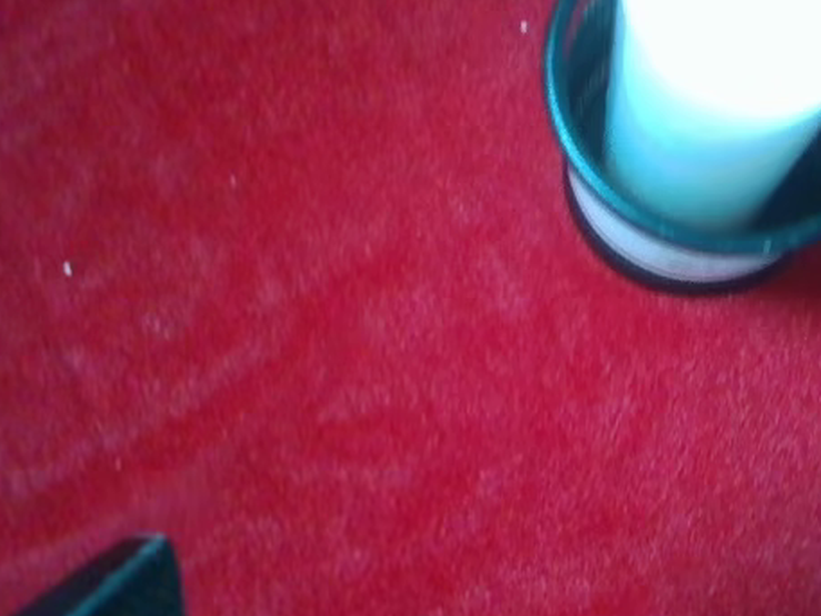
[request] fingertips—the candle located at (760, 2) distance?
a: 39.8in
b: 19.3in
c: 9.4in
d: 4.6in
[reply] d
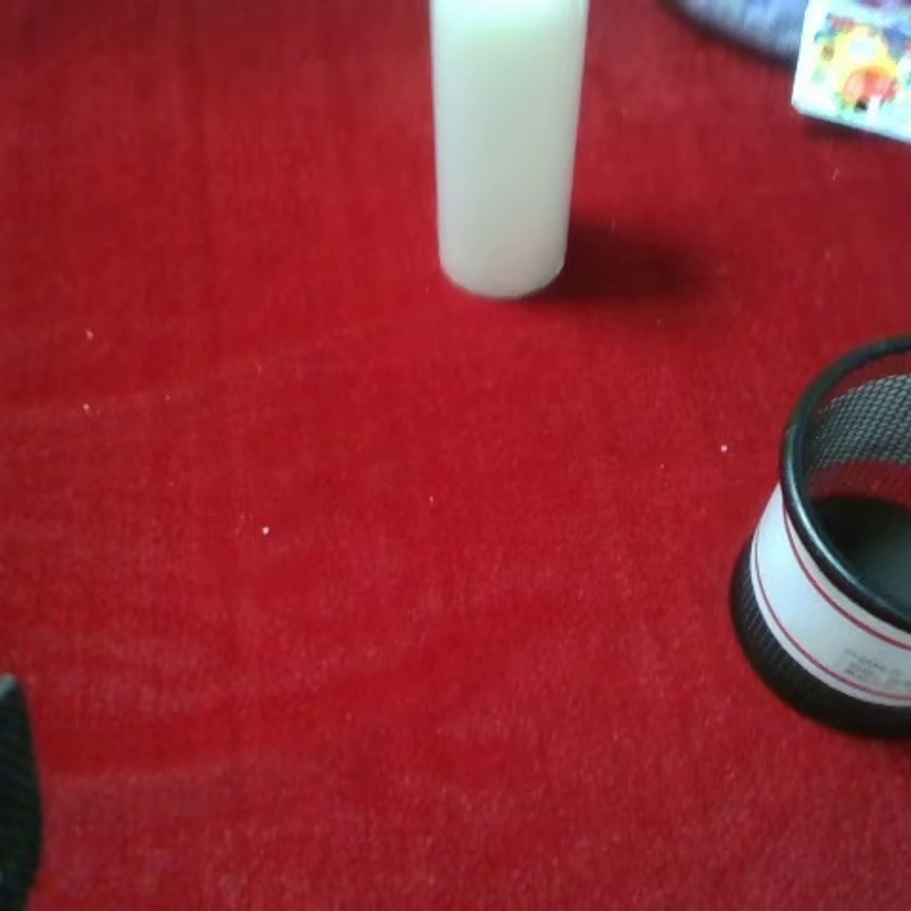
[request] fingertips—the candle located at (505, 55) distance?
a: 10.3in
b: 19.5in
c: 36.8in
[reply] a
